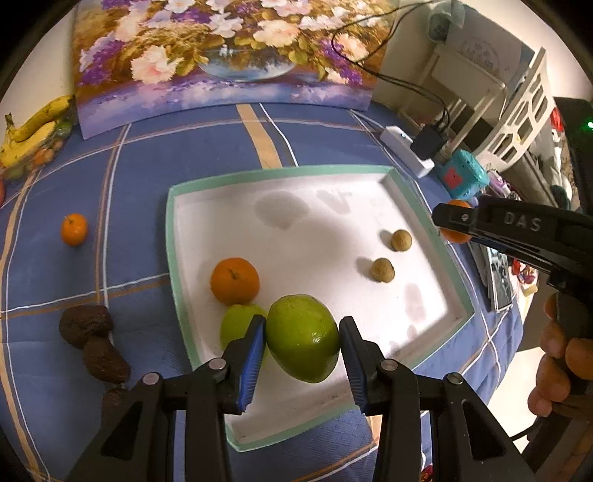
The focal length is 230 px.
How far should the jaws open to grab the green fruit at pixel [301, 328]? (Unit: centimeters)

4

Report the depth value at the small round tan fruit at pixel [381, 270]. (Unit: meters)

0.21

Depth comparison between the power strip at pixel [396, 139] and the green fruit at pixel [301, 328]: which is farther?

power strip

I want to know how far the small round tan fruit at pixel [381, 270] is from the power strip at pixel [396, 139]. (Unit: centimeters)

29

